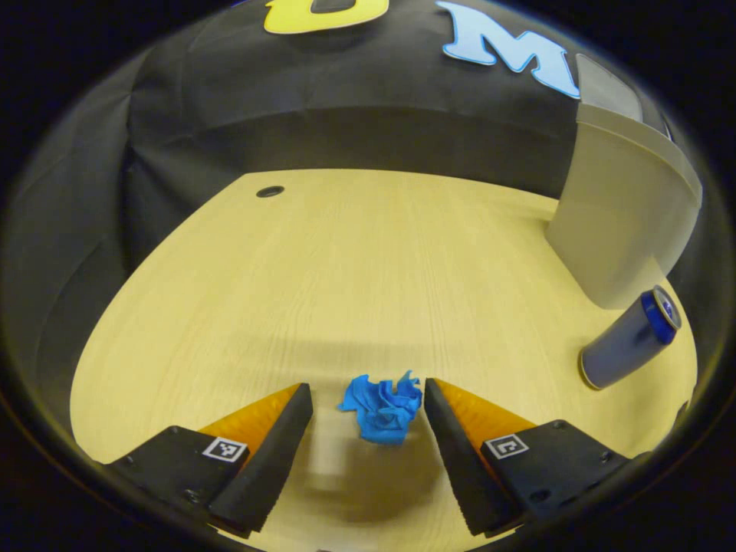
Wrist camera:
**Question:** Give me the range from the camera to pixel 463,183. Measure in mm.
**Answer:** Approximately 504 mm

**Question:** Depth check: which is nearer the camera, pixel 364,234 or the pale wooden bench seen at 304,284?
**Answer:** The pale wooden bench seen at 304,284

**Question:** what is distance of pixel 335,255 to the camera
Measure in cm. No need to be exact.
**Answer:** Approximately 29 cm

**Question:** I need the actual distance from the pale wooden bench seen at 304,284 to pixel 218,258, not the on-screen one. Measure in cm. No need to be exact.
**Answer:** Approximately 14 cm

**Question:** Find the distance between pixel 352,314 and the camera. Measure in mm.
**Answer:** Approximately 223 mm

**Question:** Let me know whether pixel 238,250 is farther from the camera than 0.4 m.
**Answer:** No

